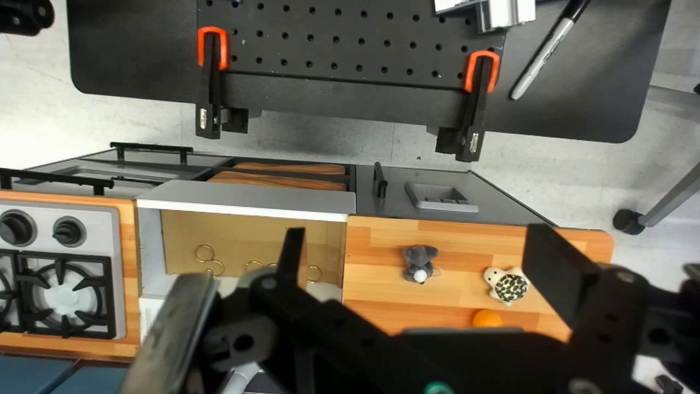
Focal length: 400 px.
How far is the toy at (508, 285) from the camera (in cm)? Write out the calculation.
Actual span ~ 5.8 cm
Edges: (495, 267), (517, 299)
Apparent span = sqrt((517 - 495)**2 + (299 - 267)**2) = 39 px
Distance from the camera = focal length * actual span / apparent span = 400 * 5.8 / 39 = 59.5 cm
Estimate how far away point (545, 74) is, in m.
0.447
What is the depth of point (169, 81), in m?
0.464
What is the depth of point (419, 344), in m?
0.089
